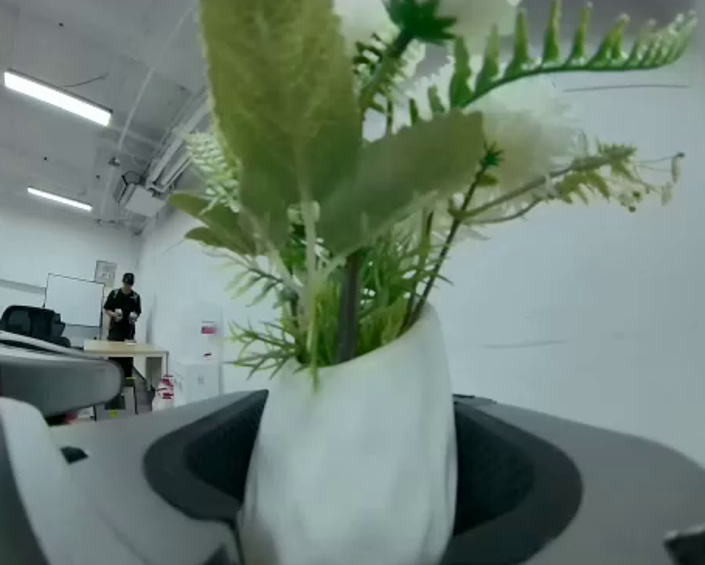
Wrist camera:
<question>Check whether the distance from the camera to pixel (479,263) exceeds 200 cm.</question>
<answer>no</answer>
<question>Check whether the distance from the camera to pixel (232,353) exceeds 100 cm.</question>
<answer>yes</answer>
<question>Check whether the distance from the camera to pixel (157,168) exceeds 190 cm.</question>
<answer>yes</answer>
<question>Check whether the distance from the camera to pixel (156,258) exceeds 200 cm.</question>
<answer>yes</answer>
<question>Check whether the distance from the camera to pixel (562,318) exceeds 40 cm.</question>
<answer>yes</answer>
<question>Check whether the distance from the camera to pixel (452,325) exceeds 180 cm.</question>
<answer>no</answer>
